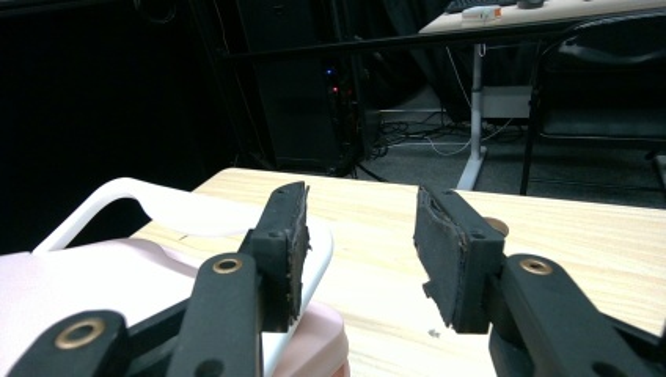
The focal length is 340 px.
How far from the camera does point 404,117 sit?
2.243 meters

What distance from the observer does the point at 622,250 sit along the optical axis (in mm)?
371

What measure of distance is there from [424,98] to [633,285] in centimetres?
193.1

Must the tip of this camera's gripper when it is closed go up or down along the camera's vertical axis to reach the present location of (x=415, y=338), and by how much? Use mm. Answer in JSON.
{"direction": "down", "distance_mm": 140}

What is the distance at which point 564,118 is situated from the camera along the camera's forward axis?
42.47 inches

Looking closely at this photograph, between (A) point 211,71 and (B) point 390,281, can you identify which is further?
(A) point 211,71

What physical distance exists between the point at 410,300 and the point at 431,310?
2.4 cm

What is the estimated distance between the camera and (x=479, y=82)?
1.488 m

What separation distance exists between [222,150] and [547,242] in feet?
4.769

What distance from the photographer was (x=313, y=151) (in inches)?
69.08

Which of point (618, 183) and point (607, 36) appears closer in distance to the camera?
point (607, 36)

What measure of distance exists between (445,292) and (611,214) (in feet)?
1.514

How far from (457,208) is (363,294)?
1.054 feet

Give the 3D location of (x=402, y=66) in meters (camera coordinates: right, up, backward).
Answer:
(0.422, 0.727, -2.043)

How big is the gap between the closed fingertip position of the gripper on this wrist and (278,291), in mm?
45

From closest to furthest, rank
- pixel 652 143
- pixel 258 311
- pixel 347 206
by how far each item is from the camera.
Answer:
pixel 258 311 → pixel 347 206 → pixel 652 143

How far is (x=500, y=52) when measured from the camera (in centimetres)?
176.0

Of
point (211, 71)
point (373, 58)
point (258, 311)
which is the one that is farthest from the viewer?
point (373, 58)

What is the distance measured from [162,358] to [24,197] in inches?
47.07

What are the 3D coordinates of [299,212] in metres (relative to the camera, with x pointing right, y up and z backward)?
(-0.009, -0.006, -0.088)

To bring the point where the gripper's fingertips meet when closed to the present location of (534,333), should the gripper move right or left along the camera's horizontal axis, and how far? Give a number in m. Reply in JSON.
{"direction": "right", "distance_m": 0.023}

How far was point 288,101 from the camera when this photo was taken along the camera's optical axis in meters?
1.634

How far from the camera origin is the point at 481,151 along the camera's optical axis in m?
1.754

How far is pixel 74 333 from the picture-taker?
53mm

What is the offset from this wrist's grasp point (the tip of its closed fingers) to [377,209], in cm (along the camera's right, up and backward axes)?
(6.0, -2.6, -40.7)

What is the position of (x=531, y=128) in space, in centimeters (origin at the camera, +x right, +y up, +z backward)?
(65.7, 19.8, -112.0)

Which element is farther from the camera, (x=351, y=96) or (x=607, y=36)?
(x=351, y=96)
